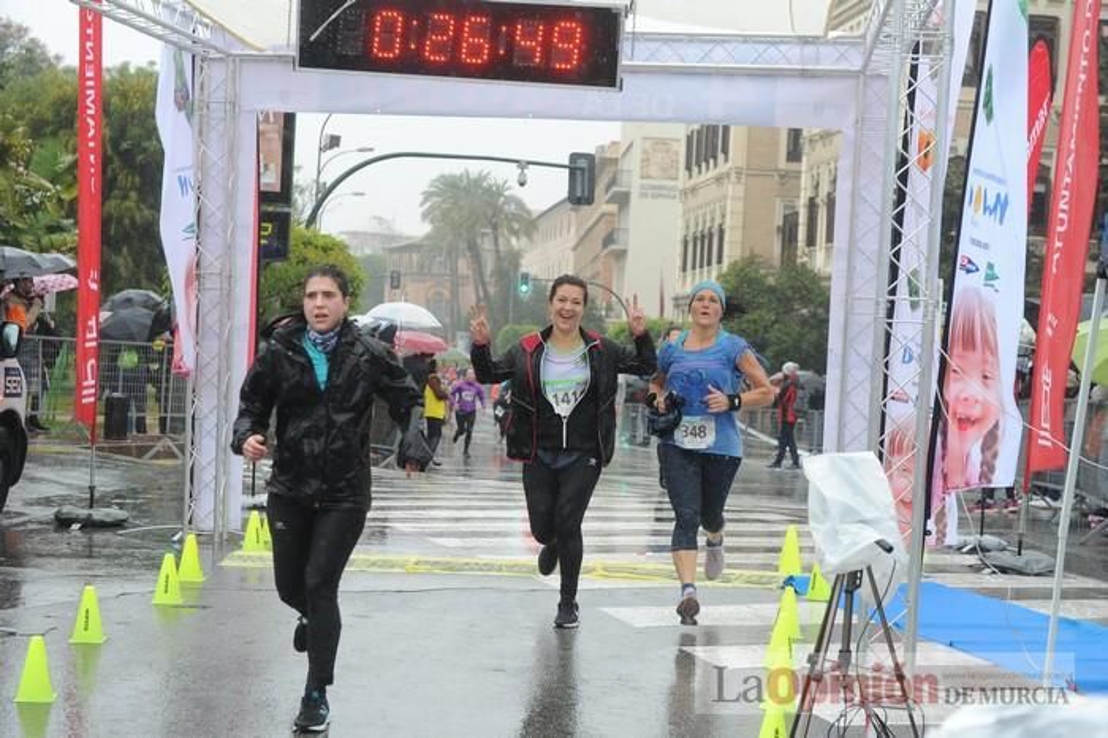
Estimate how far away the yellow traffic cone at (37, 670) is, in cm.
673.0
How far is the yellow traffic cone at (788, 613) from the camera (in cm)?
799.2
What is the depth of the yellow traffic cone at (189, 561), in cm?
1058.6
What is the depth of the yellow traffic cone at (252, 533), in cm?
1242.2
